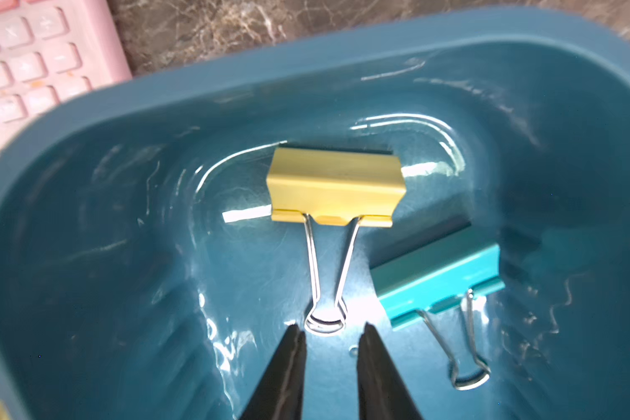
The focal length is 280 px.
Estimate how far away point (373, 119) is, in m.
0.112
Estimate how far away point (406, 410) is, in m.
0.061
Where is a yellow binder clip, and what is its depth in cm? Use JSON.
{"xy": [333, 188], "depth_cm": 10.4}
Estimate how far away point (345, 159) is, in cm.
10.8
